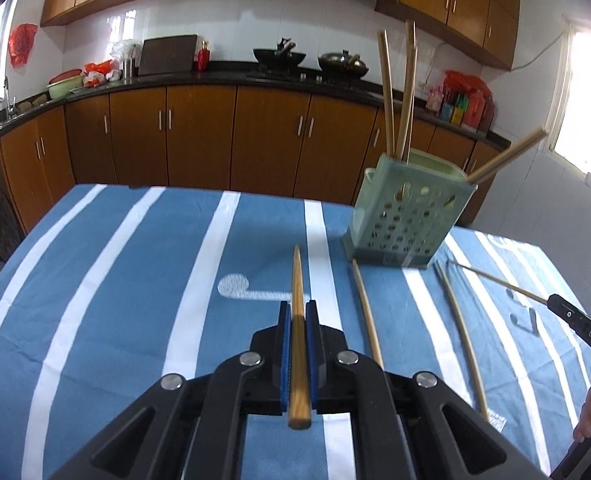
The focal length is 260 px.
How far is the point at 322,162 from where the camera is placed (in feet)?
4.69

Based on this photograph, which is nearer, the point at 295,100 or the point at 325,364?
the point at 325,364

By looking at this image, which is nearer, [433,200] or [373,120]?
[433,200]

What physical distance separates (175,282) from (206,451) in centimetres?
24.1

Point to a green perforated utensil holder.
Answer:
(407, 221)

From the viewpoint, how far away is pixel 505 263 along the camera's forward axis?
40.6 cm

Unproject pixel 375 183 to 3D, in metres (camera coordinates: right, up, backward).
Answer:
(0.086, 0.061, -0.261)

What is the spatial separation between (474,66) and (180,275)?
2647mm

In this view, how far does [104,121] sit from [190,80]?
59.3 centimetres

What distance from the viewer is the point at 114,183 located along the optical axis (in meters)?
1.32

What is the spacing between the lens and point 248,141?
4.277ft

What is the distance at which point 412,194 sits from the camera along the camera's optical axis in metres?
0.26

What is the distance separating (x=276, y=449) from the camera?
0.463ft

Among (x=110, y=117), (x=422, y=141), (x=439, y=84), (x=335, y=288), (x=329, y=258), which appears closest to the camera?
(x=335, y=288)

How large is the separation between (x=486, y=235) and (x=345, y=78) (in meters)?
1.31

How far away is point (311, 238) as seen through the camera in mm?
349

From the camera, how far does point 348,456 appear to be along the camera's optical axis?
0.459 ft

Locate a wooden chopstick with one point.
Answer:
[297, 275]

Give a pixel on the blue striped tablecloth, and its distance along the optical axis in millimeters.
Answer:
(133, 308), 213 millimeters

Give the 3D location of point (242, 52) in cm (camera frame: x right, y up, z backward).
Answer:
(-37.6, 131.9, -140.5)
